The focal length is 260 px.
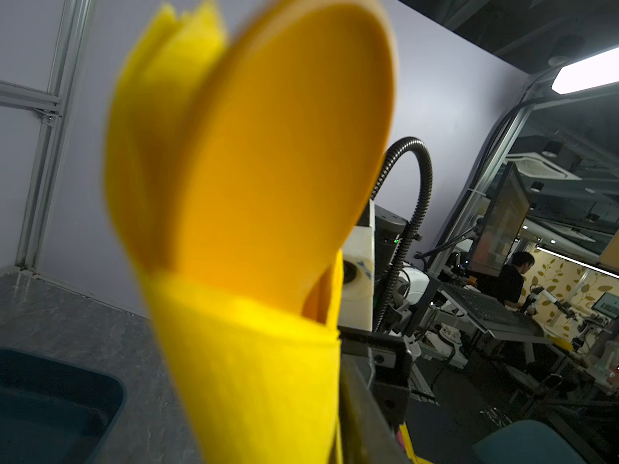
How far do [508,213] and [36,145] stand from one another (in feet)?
3.721

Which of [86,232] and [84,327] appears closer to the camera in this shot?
[84,327]

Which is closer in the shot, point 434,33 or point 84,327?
point 84,327

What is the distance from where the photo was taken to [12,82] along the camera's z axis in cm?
50.2

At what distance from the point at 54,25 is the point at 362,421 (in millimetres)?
855

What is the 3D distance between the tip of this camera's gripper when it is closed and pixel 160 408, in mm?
565

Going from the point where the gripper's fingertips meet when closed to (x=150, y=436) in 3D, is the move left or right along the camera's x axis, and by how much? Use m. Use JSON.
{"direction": "left", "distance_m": 0.276}

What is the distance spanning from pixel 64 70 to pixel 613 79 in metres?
1.109

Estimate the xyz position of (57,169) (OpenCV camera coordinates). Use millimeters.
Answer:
(-621, -145, 628)

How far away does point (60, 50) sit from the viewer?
1.828 ft

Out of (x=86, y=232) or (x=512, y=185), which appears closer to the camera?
(x=512, y=185)

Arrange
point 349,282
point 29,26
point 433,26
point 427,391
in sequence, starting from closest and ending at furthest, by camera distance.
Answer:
point 349,282, point 29,26, point 433,26, point 427,391

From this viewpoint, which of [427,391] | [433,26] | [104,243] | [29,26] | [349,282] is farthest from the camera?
[427,391]

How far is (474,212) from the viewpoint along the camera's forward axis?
717mm

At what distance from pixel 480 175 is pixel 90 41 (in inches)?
39.07

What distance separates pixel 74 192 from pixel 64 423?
0.491 meters

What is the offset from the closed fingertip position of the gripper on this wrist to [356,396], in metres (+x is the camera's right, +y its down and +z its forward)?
(0.016, -0.006, -0.020)

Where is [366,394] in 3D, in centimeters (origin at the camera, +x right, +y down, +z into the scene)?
(1.6, 4.4, 7.6)

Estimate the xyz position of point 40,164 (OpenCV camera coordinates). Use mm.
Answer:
(-647, -152, 611)

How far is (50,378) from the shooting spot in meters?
0.425

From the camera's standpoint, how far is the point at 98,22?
57.1 cm

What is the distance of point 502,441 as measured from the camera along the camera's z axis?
42.01 inches

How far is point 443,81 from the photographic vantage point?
25.82 inches

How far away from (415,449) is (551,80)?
0.898 m

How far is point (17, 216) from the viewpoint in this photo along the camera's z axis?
62.1cm

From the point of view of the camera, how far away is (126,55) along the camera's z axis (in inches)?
23.08

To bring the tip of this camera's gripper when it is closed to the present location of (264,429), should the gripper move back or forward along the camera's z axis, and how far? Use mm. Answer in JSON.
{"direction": "back", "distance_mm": 43}
